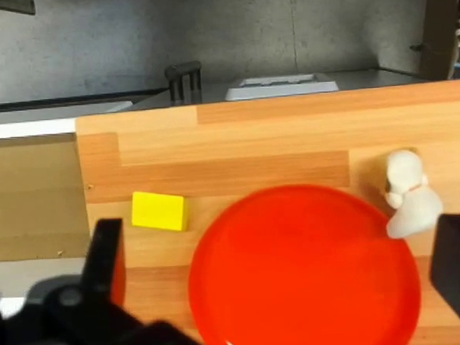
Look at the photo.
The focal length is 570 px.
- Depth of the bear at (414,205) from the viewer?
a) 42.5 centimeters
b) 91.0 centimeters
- a
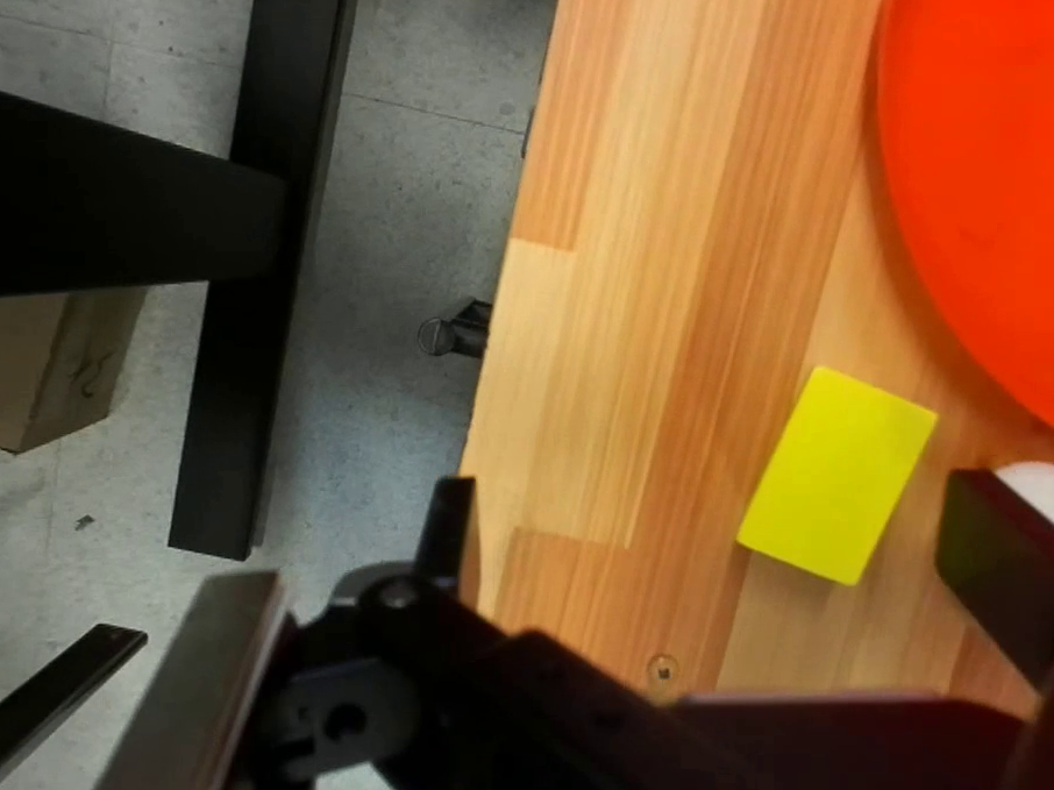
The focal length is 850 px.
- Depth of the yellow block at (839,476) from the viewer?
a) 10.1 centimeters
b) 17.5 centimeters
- b
